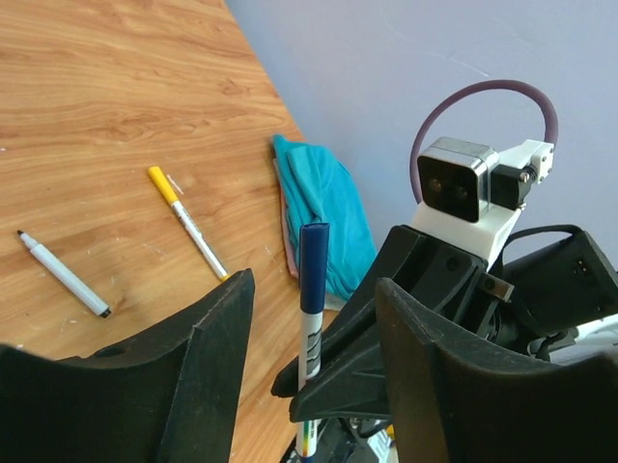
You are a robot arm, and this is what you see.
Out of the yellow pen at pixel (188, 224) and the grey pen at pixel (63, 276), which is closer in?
grey pen
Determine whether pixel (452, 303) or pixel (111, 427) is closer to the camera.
pixel (111, 427)
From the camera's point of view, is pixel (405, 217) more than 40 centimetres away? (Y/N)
Y
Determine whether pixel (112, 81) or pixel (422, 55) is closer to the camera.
pixel (112, 81)
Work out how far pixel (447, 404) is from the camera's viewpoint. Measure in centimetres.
6.3
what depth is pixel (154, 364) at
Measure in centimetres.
6.4
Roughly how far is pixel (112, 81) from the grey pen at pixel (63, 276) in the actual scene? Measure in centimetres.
24.1
